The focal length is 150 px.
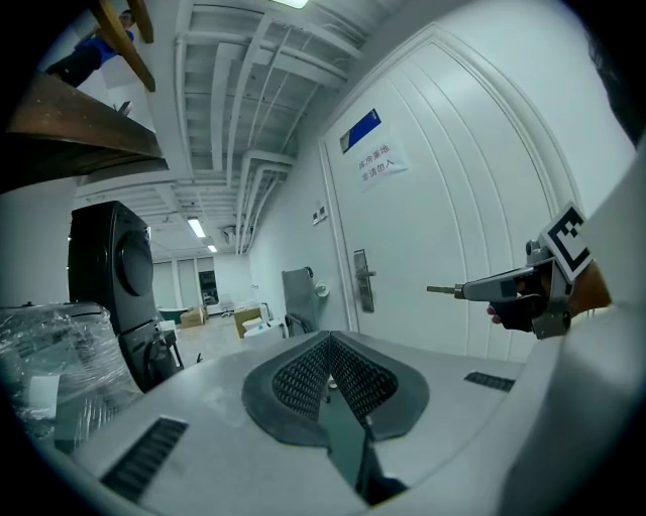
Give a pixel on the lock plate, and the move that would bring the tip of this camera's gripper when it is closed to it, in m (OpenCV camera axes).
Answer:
(363, 281), offset (0.189, 0.072, 0.662)

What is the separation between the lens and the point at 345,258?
0.91 metres

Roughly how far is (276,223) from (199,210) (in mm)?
1681

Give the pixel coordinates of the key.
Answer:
(442, 289)

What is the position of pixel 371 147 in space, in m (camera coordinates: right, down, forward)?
(0.224, -0.538, 0.632)

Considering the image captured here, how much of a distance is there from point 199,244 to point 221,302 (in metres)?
1.80

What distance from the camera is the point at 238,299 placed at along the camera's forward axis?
411.3cm

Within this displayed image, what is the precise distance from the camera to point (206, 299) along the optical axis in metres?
3.75

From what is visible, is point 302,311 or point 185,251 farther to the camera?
point 185,251

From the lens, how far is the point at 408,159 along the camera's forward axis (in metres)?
0.51

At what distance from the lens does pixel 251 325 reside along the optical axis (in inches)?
107.37

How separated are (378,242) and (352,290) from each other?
330mm

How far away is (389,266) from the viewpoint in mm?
650

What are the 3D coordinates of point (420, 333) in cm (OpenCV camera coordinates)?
(39.2, 31.5, 53.7)

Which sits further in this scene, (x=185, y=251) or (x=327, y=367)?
(x=185, y=251)

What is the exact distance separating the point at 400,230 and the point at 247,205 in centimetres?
226.2

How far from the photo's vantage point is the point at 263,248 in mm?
2818

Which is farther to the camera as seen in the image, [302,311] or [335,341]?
[302,311]

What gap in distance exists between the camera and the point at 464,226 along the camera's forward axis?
0.39 metres
